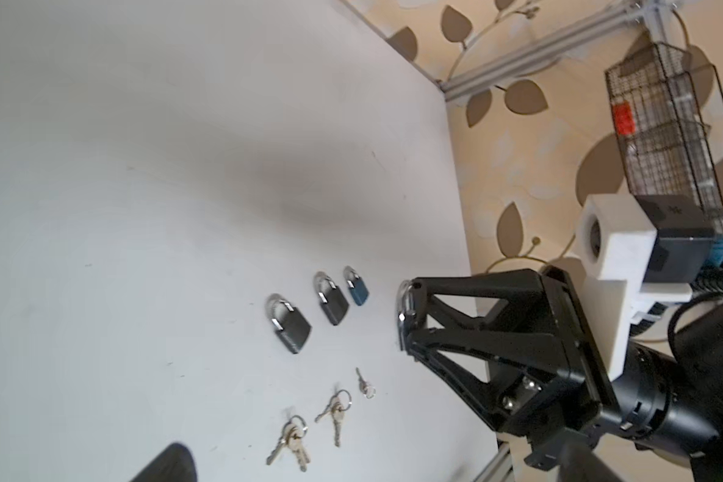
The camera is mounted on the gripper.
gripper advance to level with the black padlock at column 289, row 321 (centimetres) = 25.5
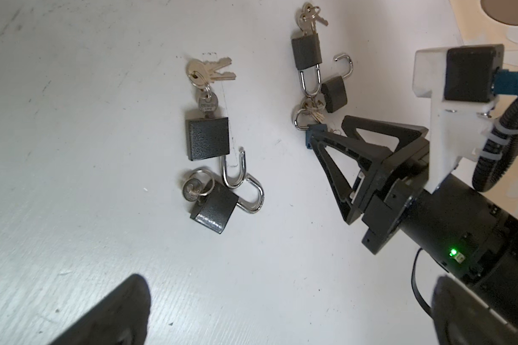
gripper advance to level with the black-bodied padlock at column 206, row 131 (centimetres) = 12.8
